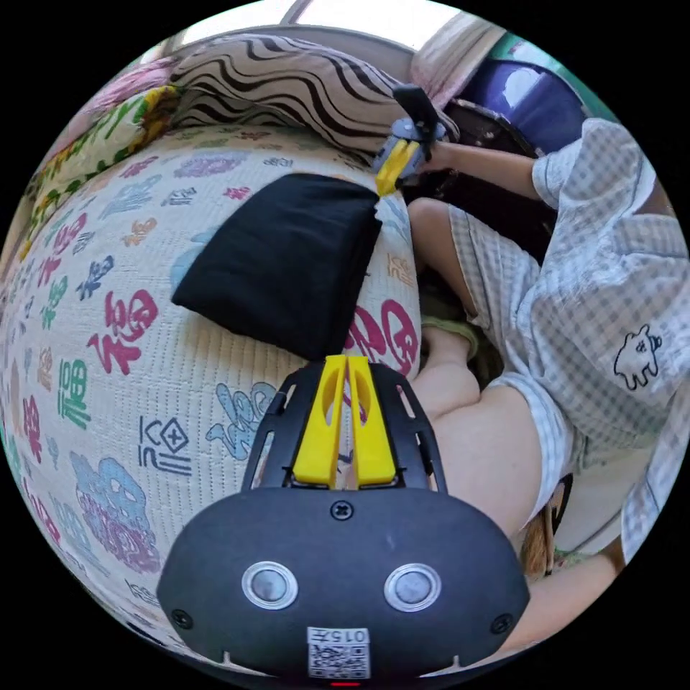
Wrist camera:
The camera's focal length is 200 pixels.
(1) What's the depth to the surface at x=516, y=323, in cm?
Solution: 35.0 cm
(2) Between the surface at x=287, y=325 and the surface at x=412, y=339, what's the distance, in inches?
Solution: 10.3 in
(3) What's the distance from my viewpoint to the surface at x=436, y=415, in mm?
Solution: 227 mm
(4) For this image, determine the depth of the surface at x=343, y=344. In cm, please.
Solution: 31.7 cm
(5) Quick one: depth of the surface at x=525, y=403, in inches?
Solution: 9.4 in
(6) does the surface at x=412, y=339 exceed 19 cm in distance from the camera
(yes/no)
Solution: Yes
